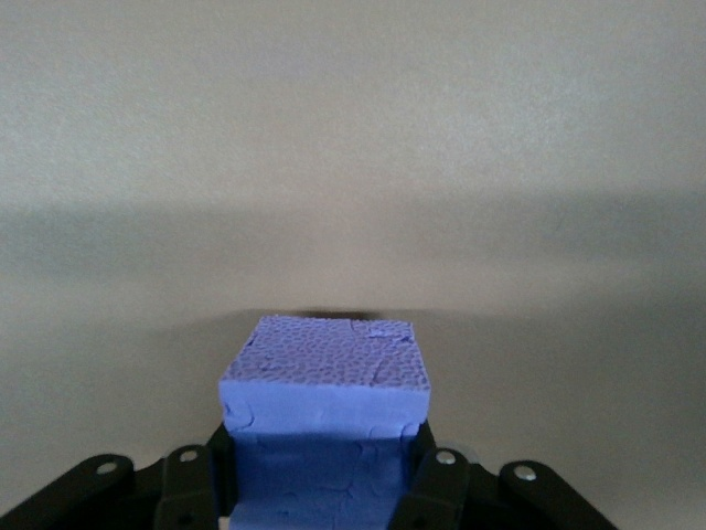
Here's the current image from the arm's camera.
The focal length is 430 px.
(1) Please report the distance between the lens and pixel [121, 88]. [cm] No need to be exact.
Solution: Approximately 18 cm.
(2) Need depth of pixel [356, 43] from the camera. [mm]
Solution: Close to 176 mm.
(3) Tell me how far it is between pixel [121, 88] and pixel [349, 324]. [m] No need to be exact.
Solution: That's roughly 0.13 m.
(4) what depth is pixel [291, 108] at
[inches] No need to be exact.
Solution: I'd estimate 7 in.
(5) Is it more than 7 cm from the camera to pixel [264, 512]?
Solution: yes
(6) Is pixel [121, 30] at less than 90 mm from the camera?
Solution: no
